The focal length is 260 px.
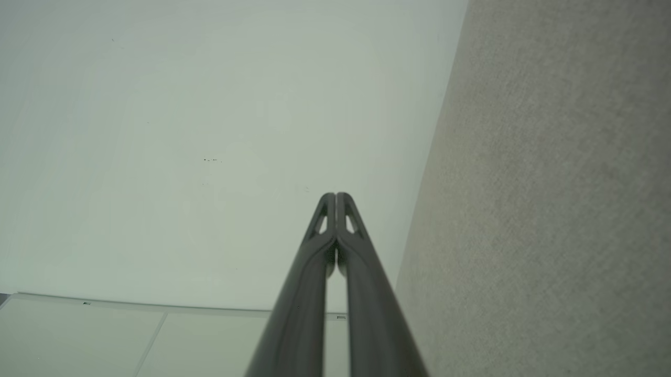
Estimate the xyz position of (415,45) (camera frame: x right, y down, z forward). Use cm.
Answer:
(15.9, -26.7, 49.1)

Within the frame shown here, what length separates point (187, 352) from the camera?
2.490 ft

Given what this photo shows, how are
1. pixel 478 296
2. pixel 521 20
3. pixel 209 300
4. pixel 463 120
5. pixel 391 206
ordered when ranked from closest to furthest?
1. pixel 521 20
2. pixel 478 296
3. pixel 463 120
4. pixel 391 206
5. pixel 209 300

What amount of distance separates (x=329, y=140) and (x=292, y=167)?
0.423ft

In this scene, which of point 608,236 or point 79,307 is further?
point 79,307

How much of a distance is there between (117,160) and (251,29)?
1.753 ft

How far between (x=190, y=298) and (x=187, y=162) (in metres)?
0.687

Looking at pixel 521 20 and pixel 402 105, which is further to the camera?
pixel 402 105

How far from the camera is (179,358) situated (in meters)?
0.738

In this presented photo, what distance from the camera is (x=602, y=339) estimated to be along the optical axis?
12.4 centimetres

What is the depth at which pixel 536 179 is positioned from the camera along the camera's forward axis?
17.3 cm

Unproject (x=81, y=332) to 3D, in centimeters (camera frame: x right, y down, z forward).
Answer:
(-81.4, 48.5, 77.1)

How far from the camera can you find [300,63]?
1.726ft

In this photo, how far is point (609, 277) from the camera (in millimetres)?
122

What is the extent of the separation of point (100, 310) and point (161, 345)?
0.316 m

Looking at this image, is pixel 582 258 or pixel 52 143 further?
pixel 52 143

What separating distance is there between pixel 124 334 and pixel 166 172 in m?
0.573

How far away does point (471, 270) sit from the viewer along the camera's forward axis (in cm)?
25.6

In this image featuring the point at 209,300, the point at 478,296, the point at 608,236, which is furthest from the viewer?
the point at 209,300

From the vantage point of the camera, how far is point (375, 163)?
2.144 ft

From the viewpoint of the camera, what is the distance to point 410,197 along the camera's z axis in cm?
70.9

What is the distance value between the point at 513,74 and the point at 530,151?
68 millimetres

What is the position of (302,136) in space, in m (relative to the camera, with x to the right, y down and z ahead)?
(-0.075, -0.114, 0.622)
